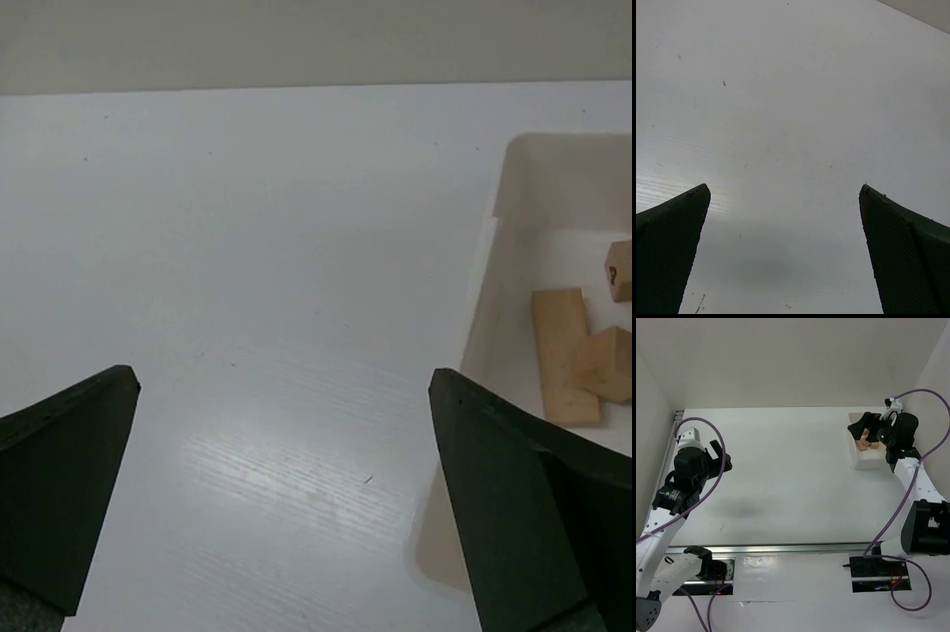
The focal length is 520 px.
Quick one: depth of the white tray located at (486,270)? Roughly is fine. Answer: 30 cm
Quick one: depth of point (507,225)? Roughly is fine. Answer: 34 cm
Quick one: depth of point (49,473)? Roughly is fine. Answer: 10 cm
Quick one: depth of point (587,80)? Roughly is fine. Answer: 42 cm
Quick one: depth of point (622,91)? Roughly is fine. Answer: 41 cm
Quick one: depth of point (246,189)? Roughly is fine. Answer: 51 cm
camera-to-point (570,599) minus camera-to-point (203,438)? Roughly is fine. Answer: -34 cm
